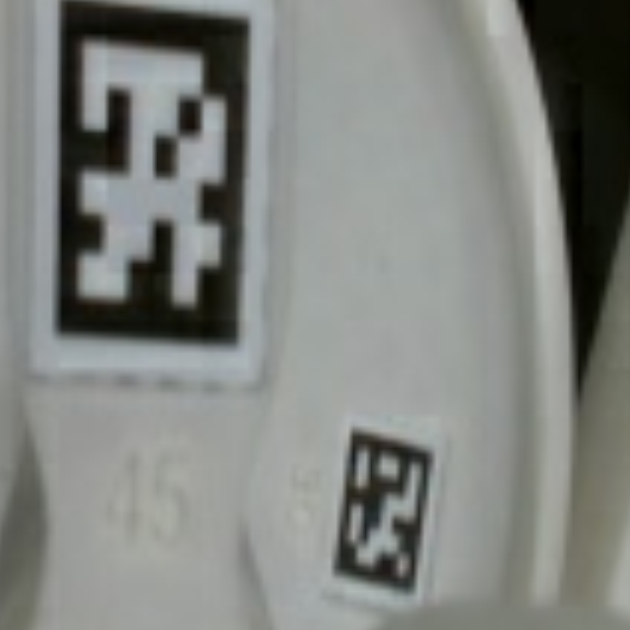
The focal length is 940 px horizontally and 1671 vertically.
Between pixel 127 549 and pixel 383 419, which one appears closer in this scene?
pixel 127 549

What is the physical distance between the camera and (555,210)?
0.211m

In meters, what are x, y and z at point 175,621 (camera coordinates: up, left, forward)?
(-0.019, 0.015, 0.103)

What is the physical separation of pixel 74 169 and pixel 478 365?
144 mm

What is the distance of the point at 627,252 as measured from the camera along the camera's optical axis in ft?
0.753

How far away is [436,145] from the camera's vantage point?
0.217 metres

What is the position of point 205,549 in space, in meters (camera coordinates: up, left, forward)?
(-0.015, 0.012, 0.103)

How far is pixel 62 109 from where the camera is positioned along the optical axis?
95 mm

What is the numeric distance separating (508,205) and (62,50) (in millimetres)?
142

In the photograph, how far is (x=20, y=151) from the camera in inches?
3.71

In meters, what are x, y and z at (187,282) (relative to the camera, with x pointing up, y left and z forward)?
(0.002, 0.014, 0.099)

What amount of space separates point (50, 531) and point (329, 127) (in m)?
0.123

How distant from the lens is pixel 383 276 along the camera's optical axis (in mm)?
219

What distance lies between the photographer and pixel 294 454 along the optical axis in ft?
0.718

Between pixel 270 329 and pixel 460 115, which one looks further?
pixel 460 115

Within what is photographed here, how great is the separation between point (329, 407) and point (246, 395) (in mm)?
118

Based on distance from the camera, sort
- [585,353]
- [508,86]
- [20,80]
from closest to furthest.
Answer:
[20,80]
[508,86]
[585,353]

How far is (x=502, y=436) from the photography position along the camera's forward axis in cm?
22.6

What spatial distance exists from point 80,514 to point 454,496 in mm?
141

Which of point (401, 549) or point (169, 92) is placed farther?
point (401, 549)

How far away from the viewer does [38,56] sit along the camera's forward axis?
94 millimetres

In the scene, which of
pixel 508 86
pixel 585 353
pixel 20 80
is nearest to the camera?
pixel 20 80
